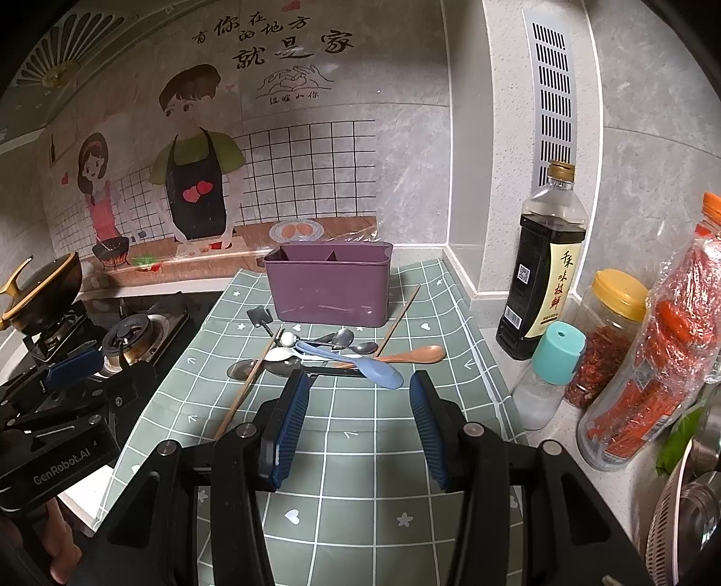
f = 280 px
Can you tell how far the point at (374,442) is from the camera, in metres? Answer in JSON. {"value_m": 0.256}
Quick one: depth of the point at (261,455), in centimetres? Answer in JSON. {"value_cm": 6.9}
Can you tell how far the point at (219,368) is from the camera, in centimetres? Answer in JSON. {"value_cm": 35.4}
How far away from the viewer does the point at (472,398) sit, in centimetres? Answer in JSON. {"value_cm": 28.6}
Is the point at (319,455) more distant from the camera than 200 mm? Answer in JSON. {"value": true}
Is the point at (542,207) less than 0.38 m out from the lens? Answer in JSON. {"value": true}
